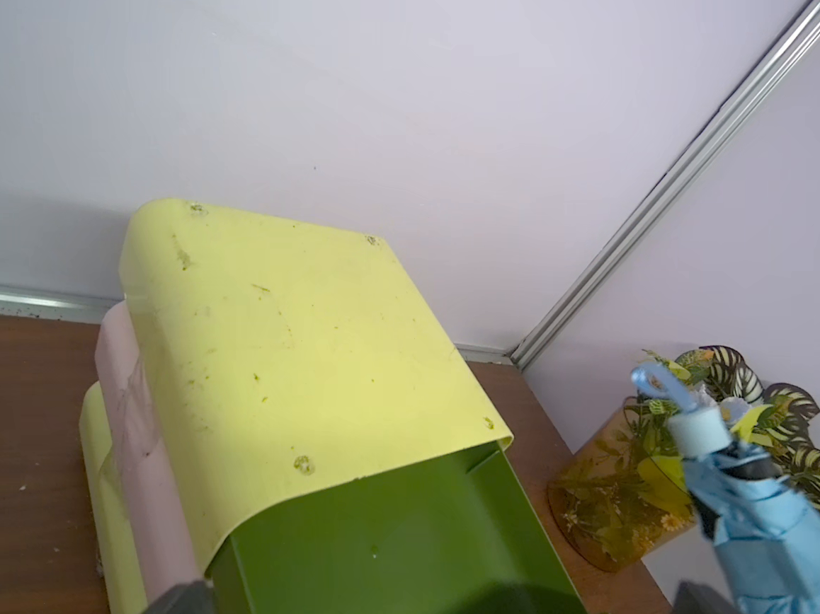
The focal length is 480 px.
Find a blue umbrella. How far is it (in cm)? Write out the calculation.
Location: (784, 560)
Edge pixels: (722, 569), (801, 494)
Size in the image = √((801 − 722)² + (569 − 494)²) = 109 px
True size ≈ 6.3 cm
Depth = focal length × true size ÷ size in the image = 480 × 6.3 ÷ 109 = 27.7 cm
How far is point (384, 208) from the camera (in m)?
0.58
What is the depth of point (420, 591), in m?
0.28
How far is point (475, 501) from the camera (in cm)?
34.0
